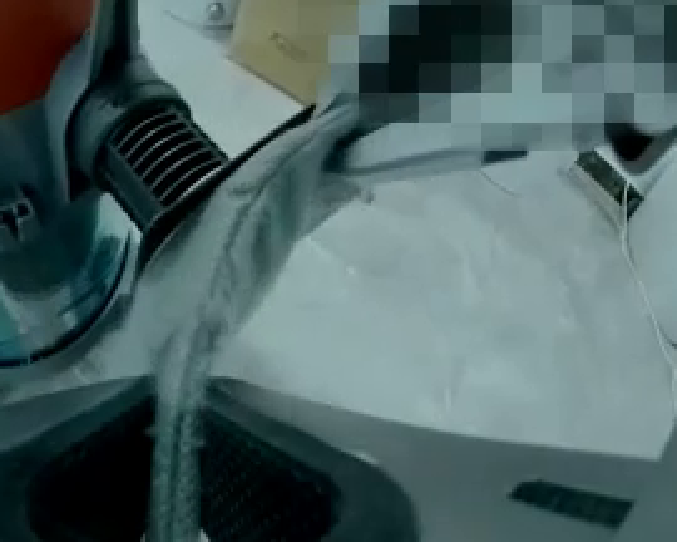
(1) I'd like to know which is nearer the camera: point x=304, y=252 or point x=73, y=101.
Solution: Point x=73, y=101.
(2) Do you think the short black hose located at x=166, y=161 or point x=392, y=362 is closer to the camera?
Solution: The short black hose located at x=166, y=161.
(3) Measure how far point x=209, y=151 and the short black hose located at x=166, y=161 are from each other.
Solution: 1.7 centimeters.
(4) Looking at this photo, is point x=362, y=36 farther from the camera than point x=319, y=294? (yes/no)
Solution: No.
